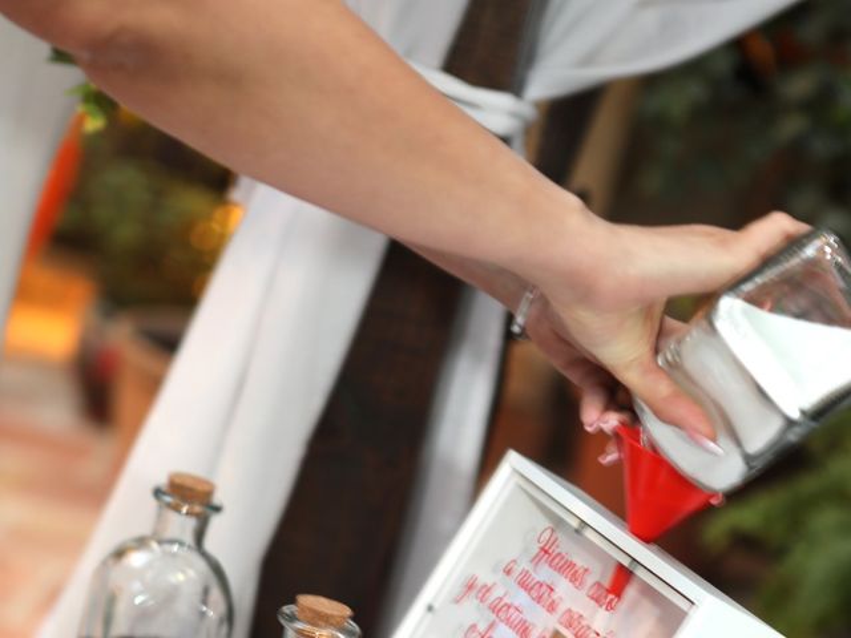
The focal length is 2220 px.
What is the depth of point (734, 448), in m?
1.145
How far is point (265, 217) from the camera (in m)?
1.674
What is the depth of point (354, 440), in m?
1.725
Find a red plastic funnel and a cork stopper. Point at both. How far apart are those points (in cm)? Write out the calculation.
Red plastic funnel: at (656, 489), depth ≈ 118.7 cm
Cork stopper: at (322, 612), depth ≈ 116.6 cm
Offset in the image plane ≈ 18.8 cm
Depth offset = 118.7 - 116.6 = 2.1 cm
Distance = √(offset in the image plane² + depth offset²) = √(18.8² + 2.1²) = 18.9 cm
